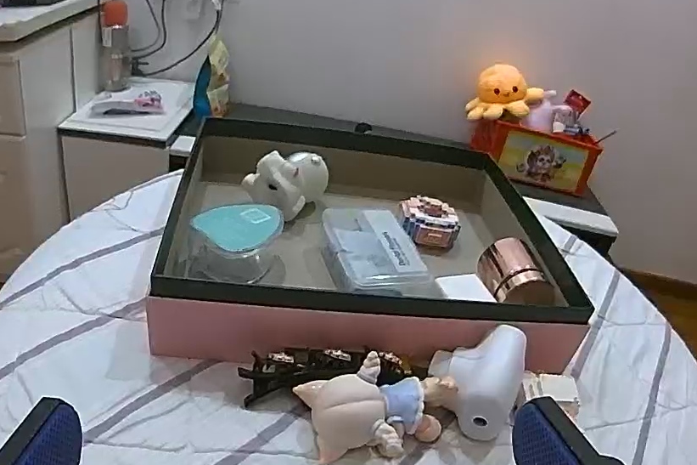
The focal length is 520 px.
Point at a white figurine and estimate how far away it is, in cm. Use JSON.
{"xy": [293, 180], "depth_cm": 41.8}
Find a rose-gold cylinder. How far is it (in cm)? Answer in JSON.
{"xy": [505, 269], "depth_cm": 35.6}
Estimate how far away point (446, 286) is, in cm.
35.4
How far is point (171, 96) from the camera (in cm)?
136.9
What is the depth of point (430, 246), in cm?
43.3
